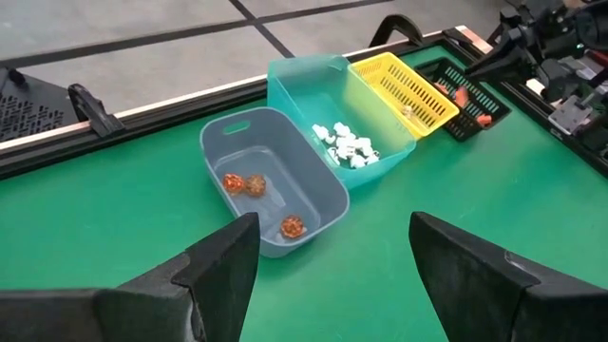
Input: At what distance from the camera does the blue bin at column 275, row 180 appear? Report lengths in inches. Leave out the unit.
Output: 14.4
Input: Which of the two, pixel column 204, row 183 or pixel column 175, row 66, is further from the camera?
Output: pixel column 175, row 66
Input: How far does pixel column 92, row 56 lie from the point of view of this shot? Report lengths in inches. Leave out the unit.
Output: 54.7
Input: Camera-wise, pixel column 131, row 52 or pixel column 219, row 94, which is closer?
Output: pixel column 219, row 94
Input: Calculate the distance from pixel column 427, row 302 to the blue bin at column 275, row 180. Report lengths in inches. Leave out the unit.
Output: 8.6
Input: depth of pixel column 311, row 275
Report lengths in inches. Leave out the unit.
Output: 12.6
